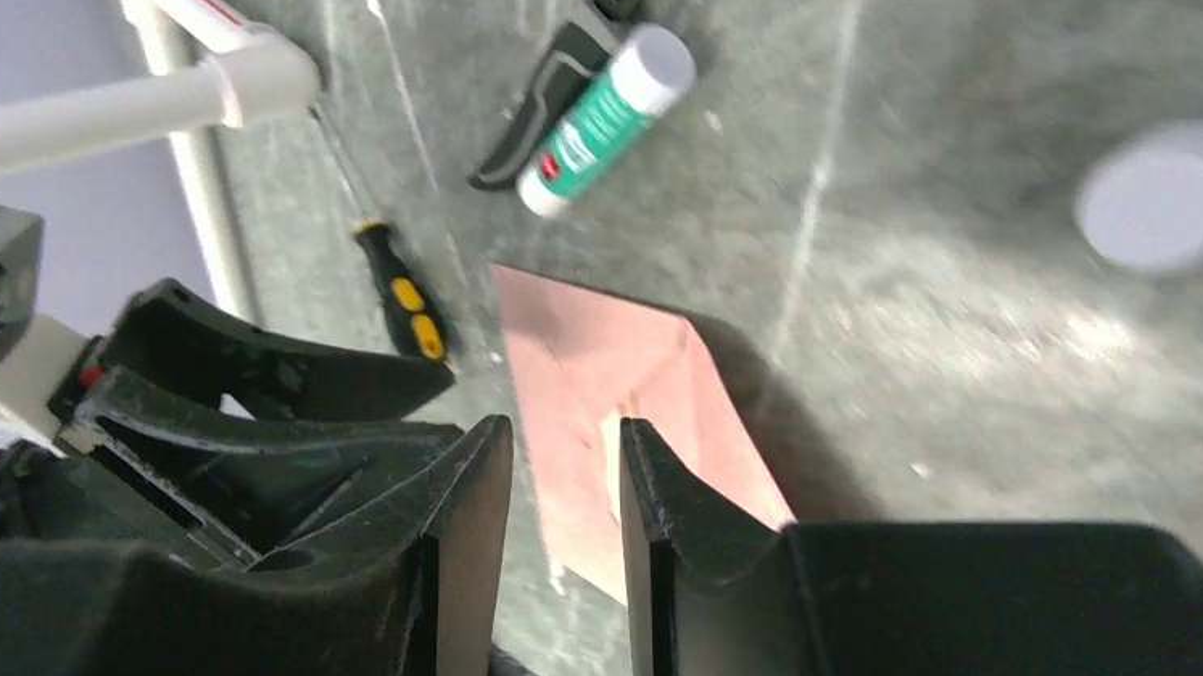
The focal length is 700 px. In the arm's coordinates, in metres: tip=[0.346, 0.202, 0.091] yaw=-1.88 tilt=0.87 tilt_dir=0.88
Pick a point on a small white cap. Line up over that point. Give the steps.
Small white cap: at (1166, 200)
Where the gripper would land: (788, 301)
Offset right in the image ≈ 0.073 m
Offset up in the image ≈ 0.056 m
Image right, in the arm's axes = (cos(yaw), sin(yaw)) = (cos(-1.88), sin(-1.88)) = (-0.304, -0.953)
Image up, in the arm's axes = (-sin(yaw), cos(yaw)) = (0.953, -0.304)
Move = offset right × image right + offset up × image up = 0.073 × (-0.304, -0.953) + 0.056 × (0.953, -0.304) = (0.031, -0.087) m
Goal = tip + move = (0.346, 0.202) + (0.031, -0.087) = (0.377, 0.115) m
Distance to move = √(0.031² + (-0.087)²) = 0.092 m
Already lined up (within 0.02 m)? 0.092 ≥ 0.02, so no
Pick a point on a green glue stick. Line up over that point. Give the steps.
Green glue stick: at (644, 79)
Where the gripper would land: (788, 301)
Offset right in the image ≈ -0.038 m
Offset up in the image ≈ 0.056 m
Image right, in the arm's axes = (cos(yaw), sin(yaw)) = (cos(-1.88), sin(-1.88)) = (-0.304, -0.953)
Image up, in the arm's axes = (-sin(yaw), cos(yaw)) = (0.953, -0.304)
Move = offset right × image right + offset up × image up = -0.038 × (-0.304, -0.953) + 0.056 × (0.953, -0.304) = (0.065, 0.019) m
Goal = tip + move = (0.346, 0.202) + (0.065, 0.019) = (0.411, 0.221) m
Distance to move = √(0.065² + 0.019²) = 0.068 m
Already lined up (within 0.02 m)? 0.068 ≥ 0.02, so no
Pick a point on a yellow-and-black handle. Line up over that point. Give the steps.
Yellow-and-black handle: at (408, 306)
Where the gripper would land: (788, 301)
Offset right in the image ≈ -0.195 m
Offset up in the image ≈ -0.078 m
Image right, in the arm's axes = (cos(yaw), sin(yaw)) = (cos(-1.88), sin(-1.88)) = (-0.304, -0.953)
Image up, in the arm's axes = (-sin(yaw), cos(yaw)) = (0.953, -0.304)
Move = offset right × image right + offset up × image up = -0.195 × (-0.304, -0.953) + (-0.078) × (0.953, -0.304) = (-0.015, 0.210) m
Goal = tip + move = (0.346, 0.202) + (-0.015, 0.210) = (0.331, 0.412) m
Distance to move = √((-0.015)² + 0.210²) = 0.211 m
Already lined up (within 0.02 m)? 0.211 ≥ 0.02, so no
